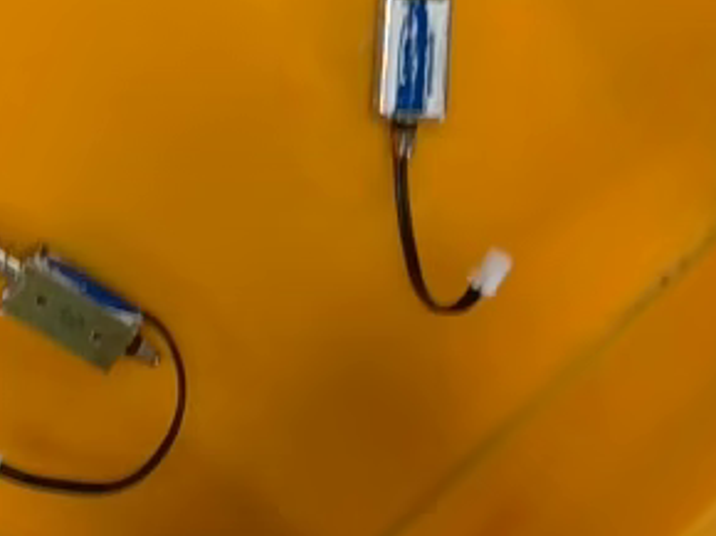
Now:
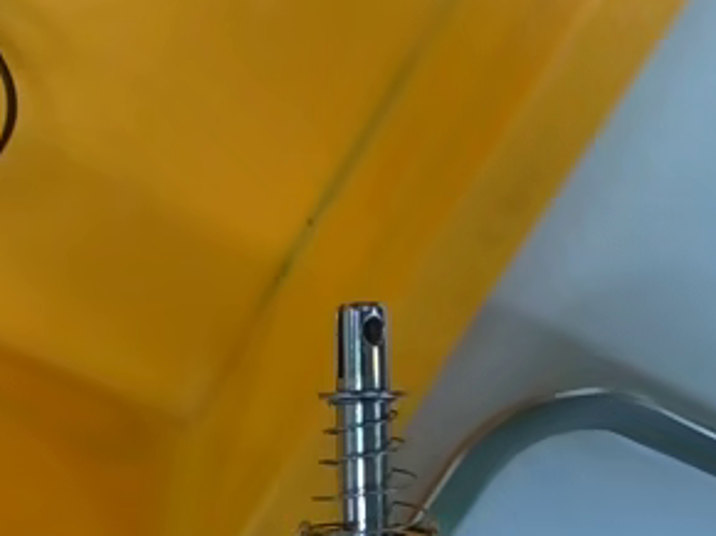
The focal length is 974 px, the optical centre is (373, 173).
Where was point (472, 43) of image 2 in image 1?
[588, 446]
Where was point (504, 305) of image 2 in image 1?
out of view
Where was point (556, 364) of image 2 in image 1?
out of view
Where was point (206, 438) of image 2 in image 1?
out of view
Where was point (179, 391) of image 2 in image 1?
out of view
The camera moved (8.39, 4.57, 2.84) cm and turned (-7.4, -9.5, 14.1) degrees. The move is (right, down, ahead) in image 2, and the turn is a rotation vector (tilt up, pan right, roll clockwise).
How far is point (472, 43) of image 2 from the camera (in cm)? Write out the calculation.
In image 1: (588, 446)
Lens distortion: small
Corrected for the turn = (588, 446) rotated by (7.4, 9.5, -14.1) degrees = (804, 245)
Disparity in x = 804 - 472 = 332 px
Pixels from centre = 804 - 373 = 431 px
Depth = (focal length * move right - pixels from centre * move ahead) / disparity = (974 * 8.39 - 431 * 2.84) / 332 = (8171.86 - 1224.04) / 332 = 6947.82 / 332 = 20.9 cm
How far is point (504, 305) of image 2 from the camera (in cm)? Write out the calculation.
In image 1: out of view, so can't triangulate
Estimated depth: about 26.1 cm
